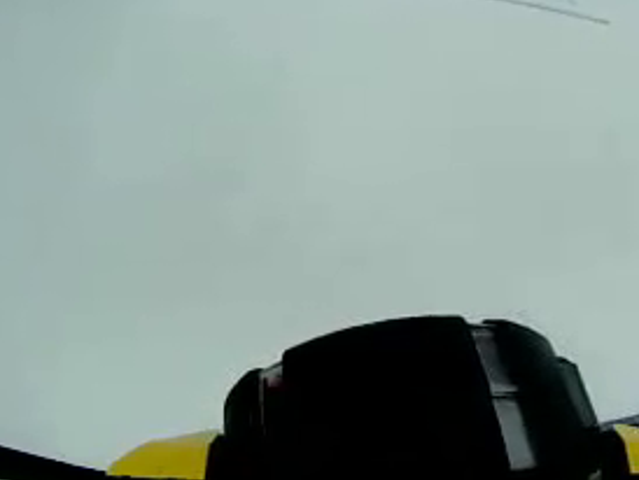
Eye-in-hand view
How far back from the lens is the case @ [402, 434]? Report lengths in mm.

Approximately 85 mm

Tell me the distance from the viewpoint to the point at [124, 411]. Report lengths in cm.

Approximately 15.4 cm

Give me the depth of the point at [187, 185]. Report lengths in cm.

Approximately 22.1 cm

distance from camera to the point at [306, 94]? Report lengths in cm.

Approximately 27.1 cm

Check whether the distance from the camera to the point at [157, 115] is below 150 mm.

Nope

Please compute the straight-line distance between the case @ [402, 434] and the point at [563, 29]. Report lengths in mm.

Approximately 428 mm

